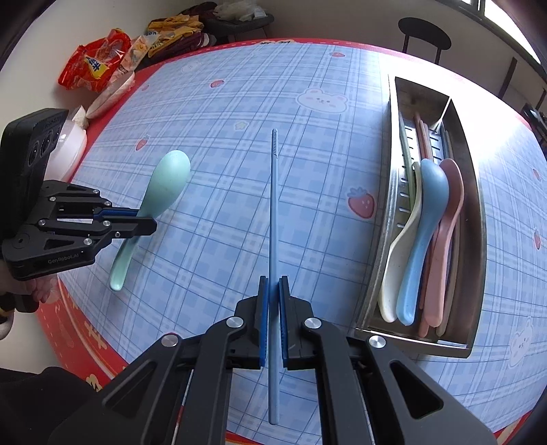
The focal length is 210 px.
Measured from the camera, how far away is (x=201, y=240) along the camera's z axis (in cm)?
18.5

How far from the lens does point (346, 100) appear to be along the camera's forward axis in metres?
0.220

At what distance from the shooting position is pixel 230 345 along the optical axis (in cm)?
7.0

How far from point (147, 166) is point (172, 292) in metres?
0.177

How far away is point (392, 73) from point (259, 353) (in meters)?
0.399

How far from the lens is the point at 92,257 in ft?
0.411

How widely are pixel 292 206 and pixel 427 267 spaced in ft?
0.409

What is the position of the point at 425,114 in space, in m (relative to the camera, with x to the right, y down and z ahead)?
(0.201, -0.149, 0.190)

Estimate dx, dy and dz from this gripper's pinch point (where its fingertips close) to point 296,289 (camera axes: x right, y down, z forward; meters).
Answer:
(0.017, 0.011, 0.026)

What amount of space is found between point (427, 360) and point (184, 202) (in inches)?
10.78

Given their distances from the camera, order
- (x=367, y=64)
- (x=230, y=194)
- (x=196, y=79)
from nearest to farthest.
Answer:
(x=230, y=194)
(x=367, y=64)
(x=196, y=79)

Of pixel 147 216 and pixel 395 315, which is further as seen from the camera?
pixel 147 216

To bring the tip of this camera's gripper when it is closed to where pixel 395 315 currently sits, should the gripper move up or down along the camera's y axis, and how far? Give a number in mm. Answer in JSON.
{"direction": "down", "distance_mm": 24}

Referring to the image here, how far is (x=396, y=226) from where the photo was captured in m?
0.155

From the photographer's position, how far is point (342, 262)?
0.156 metres

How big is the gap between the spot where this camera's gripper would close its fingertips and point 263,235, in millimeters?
56

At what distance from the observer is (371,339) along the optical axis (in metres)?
0.066

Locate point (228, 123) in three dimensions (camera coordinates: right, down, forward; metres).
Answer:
(-0.056, -0.132, 0.238)

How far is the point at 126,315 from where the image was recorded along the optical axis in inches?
6.74

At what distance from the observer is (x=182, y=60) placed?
15.55 inches

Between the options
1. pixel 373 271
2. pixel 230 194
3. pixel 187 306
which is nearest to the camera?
pixel 373 271

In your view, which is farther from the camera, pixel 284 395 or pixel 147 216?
pixel 147 216

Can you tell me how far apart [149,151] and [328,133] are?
0.245 meters

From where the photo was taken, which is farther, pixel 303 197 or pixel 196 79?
pixel 196 79

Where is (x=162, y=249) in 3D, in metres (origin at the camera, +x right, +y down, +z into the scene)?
(-0.110, 0.021, 0.190)

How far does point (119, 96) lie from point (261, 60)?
0.425 metres

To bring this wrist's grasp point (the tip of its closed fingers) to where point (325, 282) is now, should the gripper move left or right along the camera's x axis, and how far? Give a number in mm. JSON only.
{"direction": "right", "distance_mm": 39}
